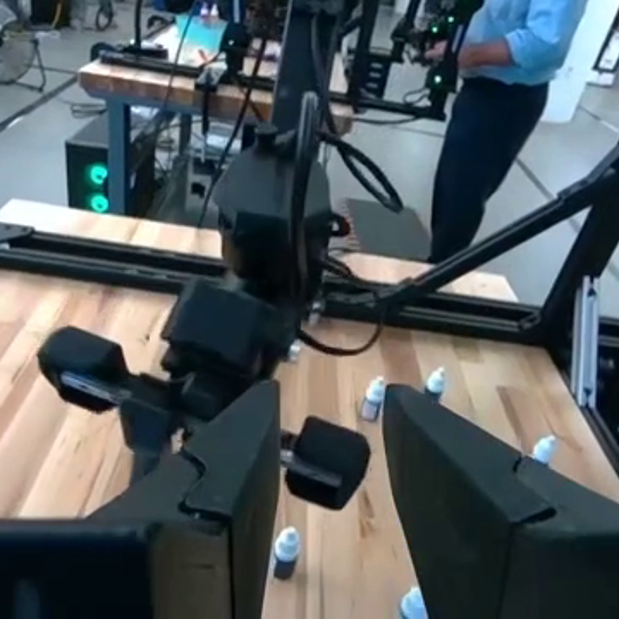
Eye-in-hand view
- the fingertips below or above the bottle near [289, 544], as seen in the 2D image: above
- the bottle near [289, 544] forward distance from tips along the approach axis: 22.2 cm
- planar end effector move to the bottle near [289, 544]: left by 1.2 cm; down by 23.5 cm
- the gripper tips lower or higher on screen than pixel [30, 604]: higher
